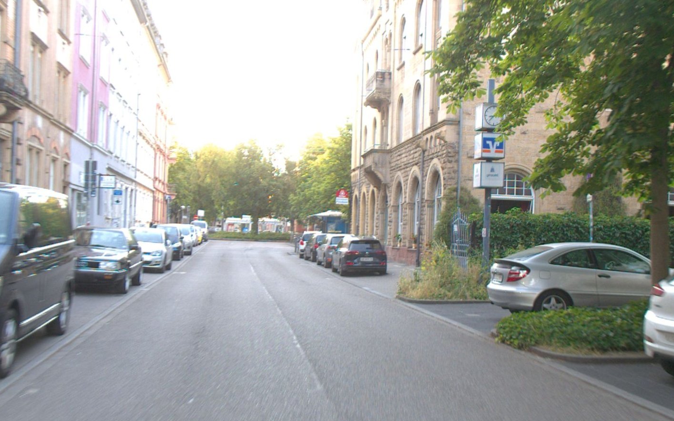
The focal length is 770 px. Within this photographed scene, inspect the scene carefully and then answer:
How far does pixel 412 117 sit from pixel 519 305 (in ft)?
71.4

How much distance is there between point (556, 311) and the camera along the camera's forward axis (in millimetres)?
11766

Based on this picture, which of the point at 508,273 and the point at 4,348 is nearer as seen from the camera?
the point at 4,348

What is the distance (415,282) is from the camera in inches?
756

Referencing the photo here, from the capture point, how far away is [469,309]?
1634 cm

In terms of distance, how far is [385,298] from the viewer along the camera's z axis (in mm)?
18930

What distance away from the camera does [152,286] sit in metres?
19.7

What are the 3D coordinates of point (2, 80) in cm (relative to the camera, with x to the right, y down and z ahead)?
(-871, -322, 1980)

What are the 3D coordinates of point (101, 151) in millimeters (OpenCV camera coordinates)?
(-12190, -2932, 39539)

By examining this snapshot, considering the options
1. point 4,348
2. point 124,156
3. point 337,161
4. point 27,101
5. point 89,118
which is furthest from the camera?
point 337,161

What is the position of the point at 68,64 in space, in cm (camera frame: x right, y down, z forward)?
(-1123, -582, 3193)

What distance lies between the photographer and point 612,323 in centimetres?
1079

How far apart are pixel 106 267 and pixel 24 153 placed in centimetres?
1063

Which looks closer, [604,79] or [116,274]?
[604,79]

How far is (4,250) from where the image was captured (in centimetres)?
756

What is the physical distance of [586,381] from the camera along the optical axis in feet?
28.2

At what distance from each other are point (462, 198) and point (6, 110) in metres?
16.0

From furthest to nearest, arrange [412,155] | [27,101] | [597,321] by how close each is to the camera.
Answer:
[412,155]
[27,101]
[597,321]

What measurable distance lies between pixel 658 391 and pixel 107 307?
9633mm

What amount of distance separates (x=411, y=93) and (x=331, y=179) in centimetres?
3354

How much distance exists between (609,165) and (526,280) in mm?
2735

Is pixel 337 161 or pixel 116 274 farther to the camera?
pixel 337 161

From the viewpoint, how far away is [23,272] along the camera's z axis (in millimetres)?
7957
